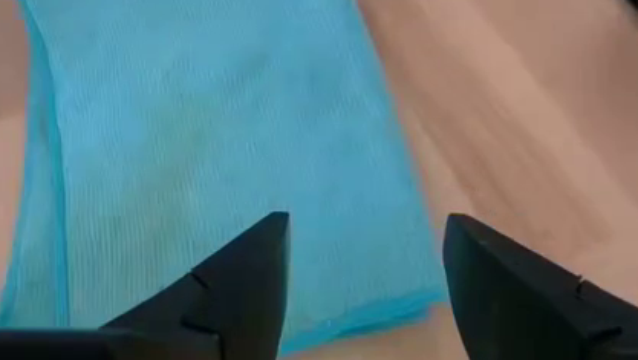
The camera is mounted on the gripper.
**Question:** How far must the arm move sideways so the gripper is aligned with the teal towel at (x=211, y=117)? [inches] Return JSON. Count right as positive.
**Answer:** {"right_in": -2.3}

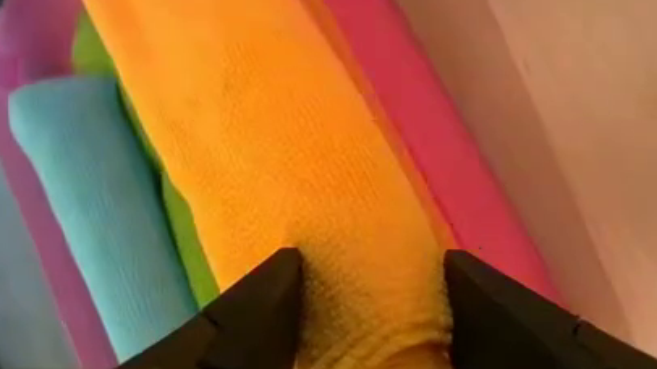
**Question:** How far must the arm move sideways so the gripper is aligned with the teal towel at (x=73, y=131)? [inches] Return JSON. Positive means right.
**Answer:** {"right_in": -4.1}

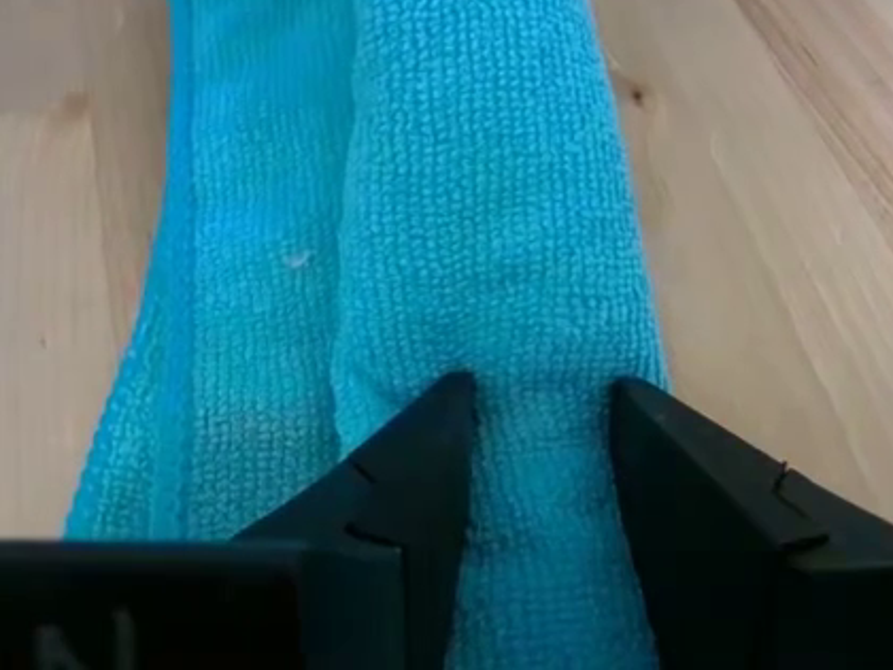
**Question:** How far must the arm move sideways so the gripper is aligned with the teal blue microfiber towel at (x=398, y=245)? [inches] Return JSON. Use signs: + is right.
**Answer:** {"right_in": -0.9}

